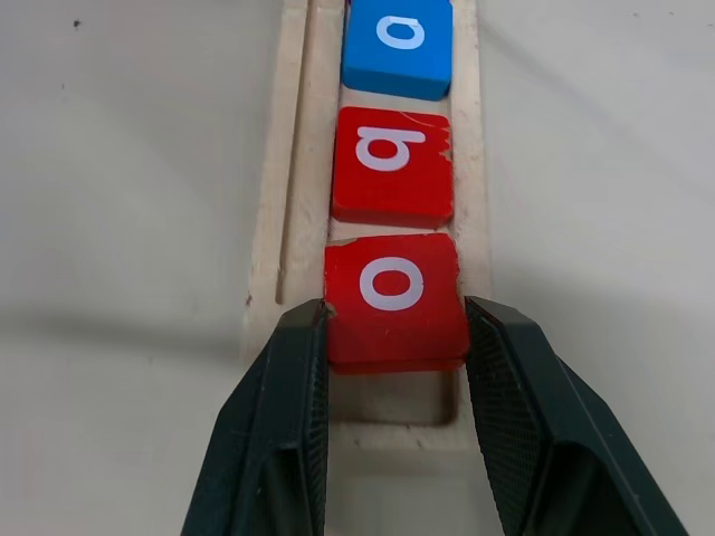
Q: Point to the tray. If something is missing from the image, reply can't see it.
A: column 278, row 202
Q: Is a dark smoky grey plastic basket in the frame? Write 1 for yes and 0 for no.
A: 0
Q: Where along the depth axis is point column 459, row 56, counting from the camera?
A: 13.6 cm
